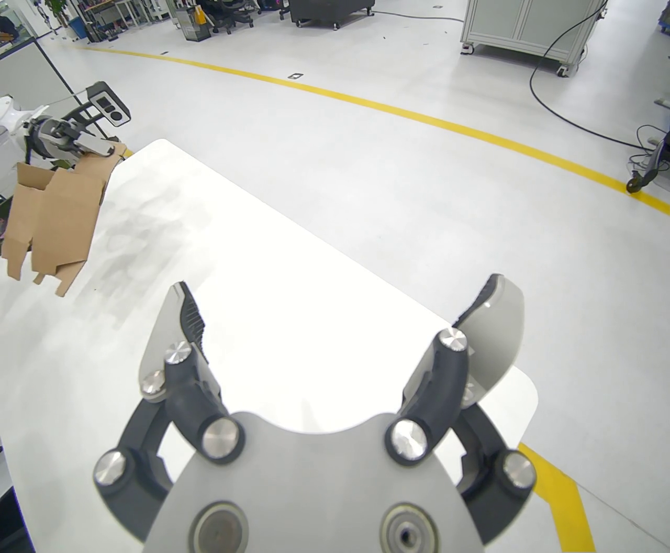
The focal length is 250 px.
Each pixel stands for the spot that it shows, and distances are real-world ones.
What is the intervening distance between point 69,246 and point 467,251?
4.034 feet

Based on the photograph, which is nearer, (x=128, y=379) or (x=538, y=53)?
(x=128, y=379)

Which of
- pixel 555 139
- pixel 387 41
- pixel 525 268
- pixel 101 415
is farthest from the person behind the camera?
pixel 387 41

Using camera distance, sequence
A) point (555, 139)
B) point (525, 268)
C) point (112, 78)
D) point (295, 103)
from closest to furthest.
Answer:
point (525, 268) < point (555, 139) < point (295, 103) < point (112, 78)

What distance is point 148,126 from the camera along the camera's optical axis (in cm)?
177.0

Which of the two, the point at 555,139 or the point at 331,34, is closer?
the point at 555,139

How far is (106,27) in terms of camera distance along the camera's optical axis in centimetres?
286.4

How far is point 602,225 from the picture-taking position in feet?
3.550

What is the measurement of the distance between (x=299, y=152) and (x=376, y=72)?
1.289 meters

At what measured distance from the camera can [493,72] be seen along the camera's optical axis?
80.50 inches

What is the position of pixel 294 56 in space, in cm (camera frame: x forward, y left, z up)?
(247.0, 36.9, 206.8)

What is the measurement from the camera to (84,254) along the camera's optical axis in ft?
1.074

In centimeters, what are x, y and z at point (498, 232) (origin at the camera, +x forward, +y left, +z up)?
(112.4, -77.1, 12.7)

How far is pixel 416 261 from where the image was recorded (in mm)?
1089

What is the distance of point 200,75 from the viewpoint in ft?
7.331

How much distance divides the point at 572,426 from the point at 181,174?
4.374 feet

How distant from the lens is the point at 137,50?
260.1 cm

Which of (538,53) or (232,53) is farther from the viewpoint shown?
(232,53)

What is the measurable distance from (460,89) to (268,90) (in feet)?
5.174

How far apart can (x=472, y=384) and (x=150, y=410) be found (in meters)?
0.099

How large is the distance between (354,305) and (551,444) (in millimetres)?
867

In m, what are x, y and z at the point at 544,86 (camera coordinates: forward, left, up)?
(1.856, -1.721, 1.393)

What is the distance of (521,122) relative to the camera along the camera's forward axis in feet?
5.234
